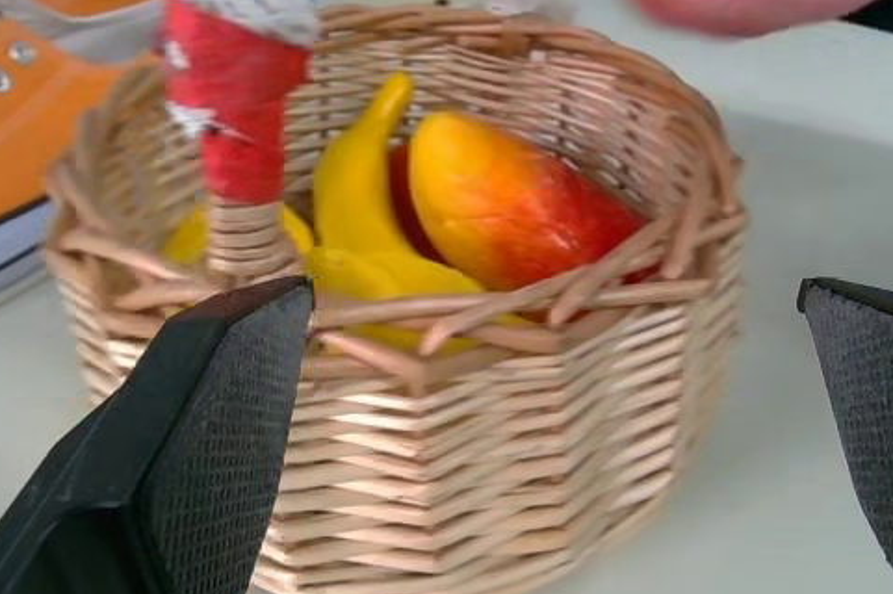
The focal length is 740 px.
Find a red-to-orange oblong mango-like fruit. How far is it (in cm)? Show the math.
Position in the image: (511, 216)
Opposite edges: (468, 275), (545, 153)
Size in pixels = sqrt((545 - 468)^2 + (275 - 153)^2) = 144 px
True size ≈ 5.0 cm
Distance from the camera = focal length * true size / size in pixels = 740 * 5.0 / 144 = 25.7 cm
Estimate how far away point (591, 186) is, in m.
0.252
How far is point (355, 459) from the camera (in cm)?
15.0
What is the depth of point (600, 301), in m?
0.153
